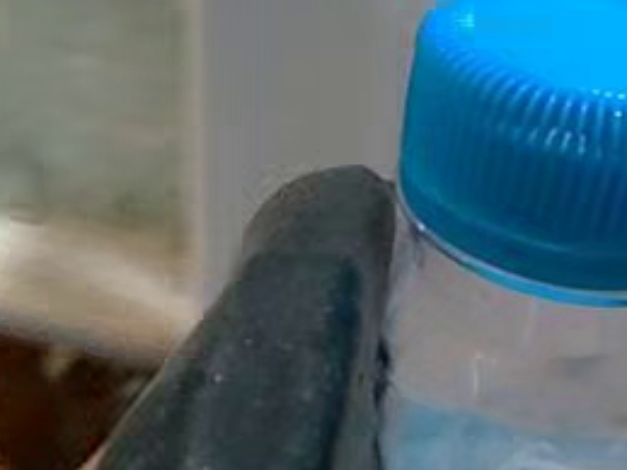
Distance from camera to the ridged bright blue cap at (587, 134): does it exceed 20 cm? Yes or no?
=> No.
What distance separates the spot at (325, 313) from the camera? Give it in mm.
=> Approximately 69 mm.
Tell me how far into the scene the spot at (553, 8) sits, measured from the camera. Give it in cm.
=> Approximately 8.0 cm.
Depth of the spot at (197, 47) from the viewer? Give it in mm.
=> Approximately 402 mm.
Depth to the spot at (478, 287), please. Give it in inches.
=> Approximately 3.1 in.
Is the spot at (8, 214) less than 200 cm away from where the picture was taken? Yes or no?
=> Yes.
